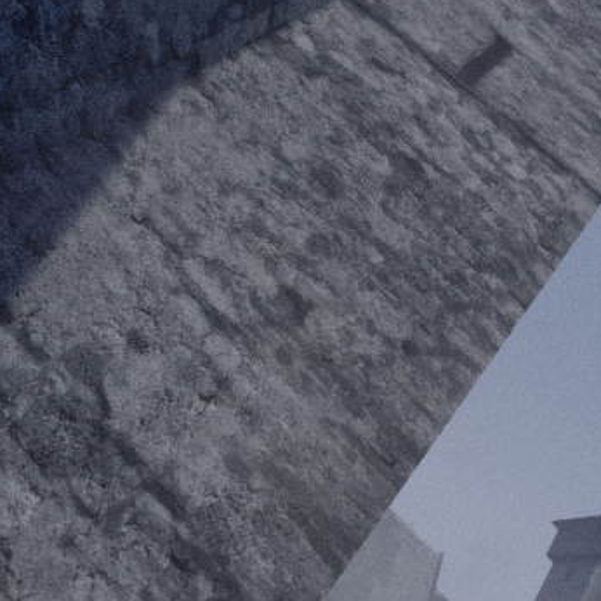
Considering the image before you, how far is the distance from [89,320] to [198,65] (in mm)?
1738

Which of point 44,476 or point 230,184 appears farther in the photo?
point 230,184

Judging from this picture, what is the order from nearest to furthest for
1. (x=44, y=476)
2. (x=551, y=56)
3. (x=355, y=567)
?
(x=44, y=476)
(x=551, y=56)
(x=355, y=567)

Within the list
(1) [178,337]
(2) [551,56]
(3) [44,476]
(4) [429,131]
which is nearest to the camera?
(3) [44,476]

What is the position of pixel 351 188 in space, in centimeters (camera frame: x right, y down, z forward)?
(33, -70, 336)

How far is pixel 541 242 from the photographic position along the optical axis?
11.5 feet

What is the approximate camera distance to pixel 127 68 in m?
3.00

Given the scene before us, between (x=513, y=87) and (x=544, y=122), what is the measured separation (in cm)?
38

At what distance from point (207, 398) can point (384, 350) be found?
0.94 m

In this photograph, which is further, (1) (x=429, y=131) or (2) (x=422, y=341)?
(1) (x=429, y=131)

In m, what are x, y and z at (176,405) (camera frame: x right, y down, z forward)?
(-0.55, 0.46, 2.67)

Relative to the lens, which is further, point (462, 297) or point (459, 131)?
point (459, 131)

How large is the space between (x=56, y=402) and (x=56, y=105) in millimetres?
1439

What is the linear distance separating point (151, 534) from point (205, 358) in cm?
76

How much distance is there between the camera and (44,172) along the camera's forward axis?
118 inches

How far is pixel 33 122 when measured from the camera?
2810mm

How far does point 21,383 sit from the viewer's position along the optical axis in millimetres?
2592

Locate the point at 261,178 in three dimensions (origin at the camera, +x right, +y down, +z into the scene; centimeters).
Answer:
(-22, -73, 326)

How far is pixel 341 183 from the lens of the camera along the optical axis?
3358mm

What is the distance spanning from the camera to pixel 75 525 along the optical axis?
2.42 m

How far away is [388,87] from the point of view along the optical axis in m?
3.78

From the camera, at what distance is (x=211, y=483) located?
2572 millimetres

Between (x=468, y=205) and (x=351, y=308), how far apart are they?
114 centimetres
